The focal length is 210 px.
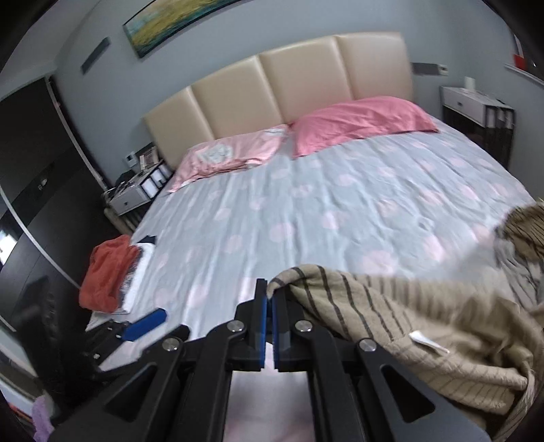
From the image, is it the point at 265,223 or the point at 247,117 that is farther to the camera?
the point at 247,117

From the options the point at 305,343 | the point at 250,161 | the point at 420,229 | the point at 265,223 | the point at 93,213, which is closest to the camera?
the point at 305,343

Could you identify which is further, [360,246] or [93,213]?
[93,213]

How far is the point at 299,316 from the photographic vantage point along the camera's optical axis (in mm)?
85

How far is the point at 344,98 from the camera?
0.913 meters

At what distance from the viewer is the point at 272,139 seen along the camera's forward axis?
943 millimetres

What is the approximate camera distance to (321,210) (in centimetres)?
53.9

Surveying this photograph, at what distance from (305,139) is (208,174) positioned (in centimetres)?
52.4

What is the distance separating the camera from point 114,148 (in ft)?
4.399

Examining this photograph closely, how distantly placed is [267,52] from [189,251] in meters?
1.037

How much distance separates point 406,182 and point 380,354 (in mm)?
572

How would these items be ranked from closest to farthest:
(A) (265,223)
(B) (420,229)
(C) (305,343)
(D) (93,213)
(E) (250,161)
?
(C) (305,343)
(B) (420,229)
(A) (265,223)
(E) (250,161)
(D) (93,213)

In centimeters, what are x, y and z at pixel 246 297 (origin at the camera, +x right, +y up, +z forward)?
(-5.1, -14.4, 43.6)

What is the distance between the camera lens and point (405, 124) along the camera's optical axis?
64.2 centimetres

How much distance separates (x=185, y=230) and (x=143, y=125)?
112.0 centimetres

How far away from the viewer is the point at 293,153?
0.830 metres

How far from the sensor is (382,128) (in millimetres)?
690

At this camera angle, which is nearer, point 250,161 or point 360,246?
point 360,246

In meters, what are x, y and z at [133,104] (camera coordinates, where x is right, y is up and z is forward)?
(-1.008, 0.941, 1.090)

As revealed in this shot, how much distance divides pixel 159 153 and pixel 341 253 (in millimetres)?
1456

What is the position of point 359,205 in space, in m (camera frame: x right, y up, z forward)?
(0.227, 0.064, 0.494)

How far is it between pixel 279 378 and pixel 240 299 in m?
0.197

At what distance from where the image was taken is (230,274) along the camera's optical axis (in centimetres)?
50.6
